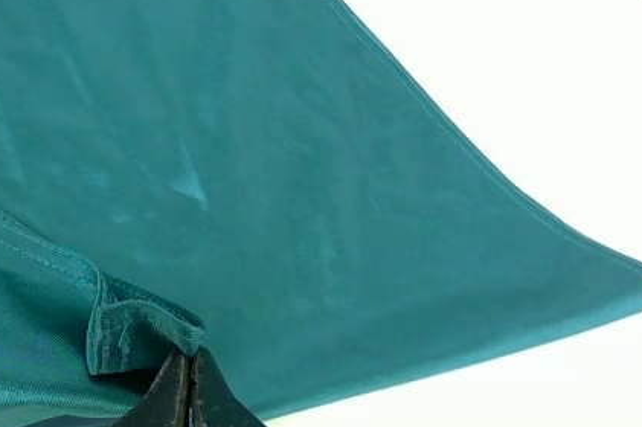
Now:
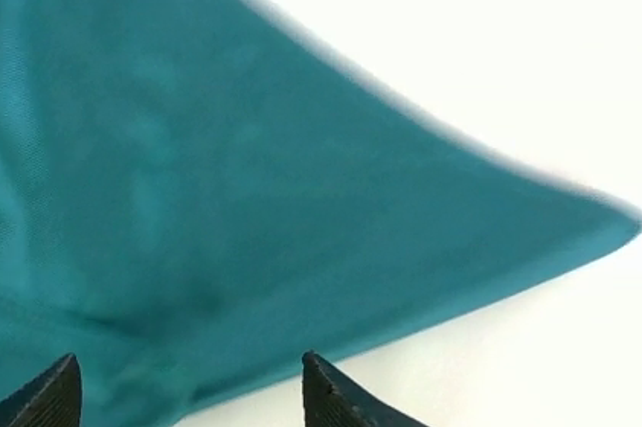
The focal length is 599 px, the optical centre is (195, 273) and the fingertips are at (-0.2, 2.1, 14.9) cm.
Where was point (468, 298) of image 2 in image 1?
[543, 333]
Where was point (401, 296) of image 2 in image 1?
[492, 325]
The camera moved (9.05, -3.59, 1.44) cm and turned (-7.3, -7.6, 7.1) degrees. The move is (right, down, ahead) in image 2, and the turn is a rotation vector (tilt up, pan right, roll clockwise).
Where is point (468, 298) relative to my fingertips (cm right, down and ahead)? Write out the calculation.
Same point in image 1: (543, 333)
Lens distortion: small
Corrected for the turn = (543, 333) rotated by (7.3, 7.6, -7.1) degrees = (659, 206)
Parallax in x = 659 - 468 = 191 px
Pixels from centre = 659 - 195 = 464 px
Depth = (focal length * move right - pixels from centre * move ahead) / parallax = (599 * 9.05 - 464 * 1.44) / 191 = (5420.95 - 668.16) / 191 = 4752.79 / 191 = 24.9 cm
Right of the camera: about 11.5 cm
Down from the camera: about 1.1 cm
From the fingertips = (right, down, depth) - fingertips = (11.5, 1.1, 24.9) - (-0.2, 2.1, 14.9) = (11.7, -1.0, 10.0) cm
Between the fingers? no
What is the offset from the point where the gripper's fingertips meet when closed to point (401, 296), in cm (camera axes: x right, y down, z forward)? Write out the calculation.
Same point in image 1: (492, 325)
Lens distortion: small
Corrected for the turn = (492, 325) rotated by (7.3, 7.6, -7.1) degrees = (599, 204)
Parallax in x = 599 - 401 = 198 px
Pixels from centre = 599 - 195 = 404 px
Depth = (focal length * move right - pixels from centre * move ahead) / parallax = (599 * 9.05 - 404 * 1.44) / 198 = (5420.95 - 581.76) / 198 = 4839.19 / 198 = 24.4 cm
Right of the camera = (x - centre x) * depth / focal length = (401 - 195) * 24.4 / 599 = 8.4 cm
Down from the camera = (y - centre y) * depth / focal length = (296 - 273) * 24.4 / 599 = 0.9 cm
From the fingertips = (right, down, depth) - fingertips = (8.4, 0.9, 24.4) - (-0.2, 2.1, 14.9) = (8.6, -1.2, 9.5) cm
Between the fingers? no
